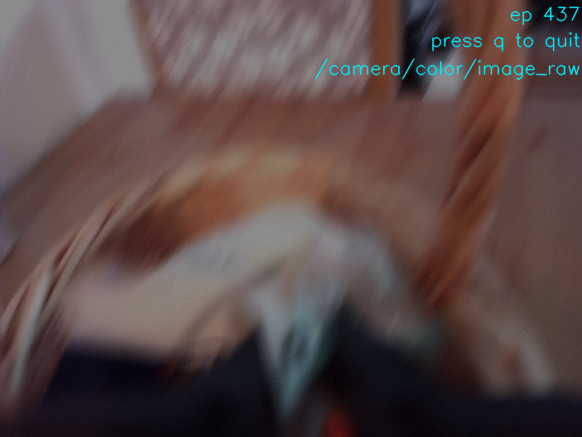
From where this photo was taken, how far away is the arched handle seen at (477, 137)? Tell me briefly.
Its depth is about 0.10 metres.
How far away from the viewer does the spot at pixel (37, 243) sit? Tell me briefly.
About 0.38 metres from the camera.
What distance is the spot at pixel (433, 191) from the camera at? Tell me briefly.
I'd say 0.33 metres.
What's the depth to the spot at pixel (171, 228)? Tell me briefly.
0.22 metres from the camera.
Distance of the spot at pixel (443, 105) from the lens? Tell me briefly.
0.41 metres, roughly.
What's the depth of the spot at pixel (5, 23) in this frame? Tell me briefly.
Roughly 0.44 metres.
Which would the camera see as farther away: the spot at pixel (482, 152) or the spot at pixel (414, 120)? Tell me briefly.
I'd go with the spot at pixel (414, 120).
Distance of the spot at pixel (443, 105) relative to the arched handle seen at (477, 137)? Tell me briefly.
Around 0.34 metres.
